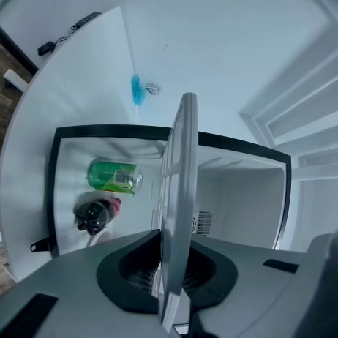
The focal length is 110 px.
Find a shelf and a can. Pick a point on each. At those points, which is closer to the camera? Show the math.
Shelf: at (181, 192), depth ≈ 6.1 cm
Can: at (113, 175), depth ≈ 20.7 cm
Depths: 6.1 < 20.7
Closer to the camera: shelf
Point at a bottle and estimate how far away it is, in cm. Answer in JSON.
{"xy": [94, 212], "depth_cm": 17.7}
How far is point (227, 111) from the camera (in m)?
0.754
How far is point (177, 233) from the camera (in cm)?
6.0
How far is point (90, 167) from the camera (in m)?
0.213
